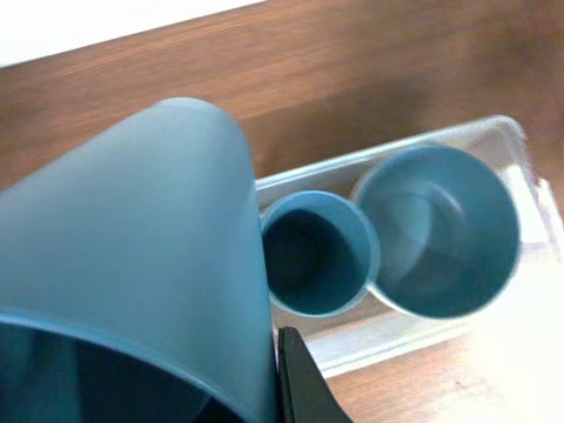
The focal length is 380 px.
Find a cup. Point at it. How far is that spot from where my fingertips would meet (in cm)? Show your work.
Where the fingertips would meet: at (272, 347), depth: about 9.5 cm
Cup: at (432, 199), depth: about 43.6 cm
Forward = object depth - fingertip depth = 43.6 - 9.5 = 34.1 cm
Right of the fingertips: about 18.0 cm
Down from the fingertips: about -4.9 cm
Total distance = sqrt(forward^2 + right^2 + down^2) = sqrt(34.1^2 + 18.0^2 + (-4.9)^2) = 38.9 cm
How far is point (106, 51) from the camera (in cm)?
47.1
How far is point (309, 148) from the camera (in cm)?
46.5
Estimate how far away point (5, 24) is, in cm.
41.7
